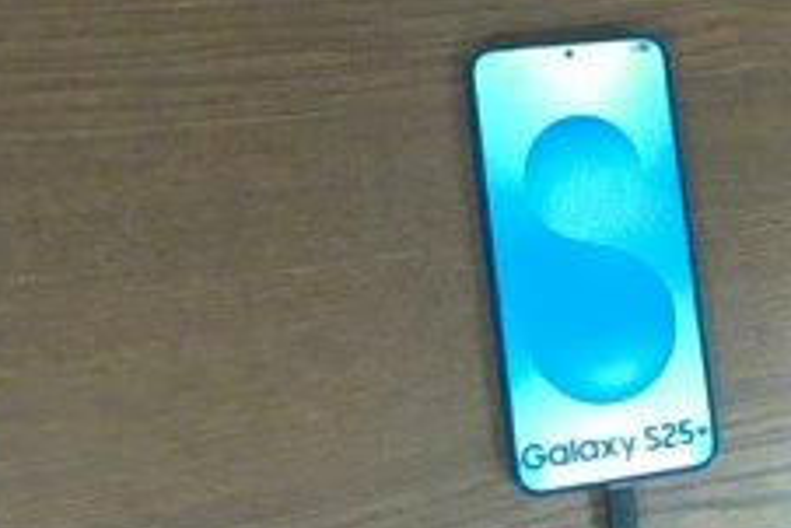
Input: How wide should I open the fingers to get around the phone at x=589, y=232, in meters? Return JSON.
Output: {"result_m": 0.073}
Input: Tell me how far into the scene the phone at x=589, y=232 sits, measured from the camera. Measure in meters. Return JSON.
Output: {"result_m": 0.409}
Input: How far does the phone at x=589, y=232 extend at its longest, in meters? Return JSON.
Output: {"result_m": 0.157}
